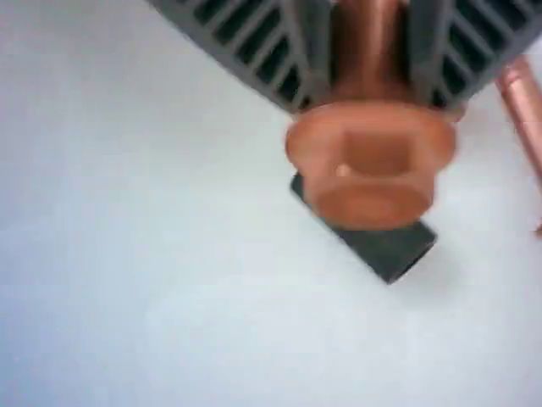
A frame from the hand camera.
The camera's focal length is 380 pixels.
checking depth order, the held bolt seen at (368, 161) or the spot at (140, 89) nearer the camera?
The held bolt seen at (368, 161), by the look of it.
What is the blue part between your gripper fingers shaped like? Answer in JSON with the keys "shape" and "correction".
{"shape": "a bolt with a flanged head", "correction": "The part between the fingers is orange, not blue."}
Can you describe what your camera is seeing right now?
Grey ribbed gripper fingers hold an orange bolt-like part with a flanged head above a dark block-like object on a pale surface, with part of another orange piece at the right edge.
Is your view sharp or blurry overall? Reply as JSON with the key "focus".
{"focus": "blurry"}
the spot at (236, 148) further than 0.43 m from cam
Write 1 for yes and 0 for no.
0
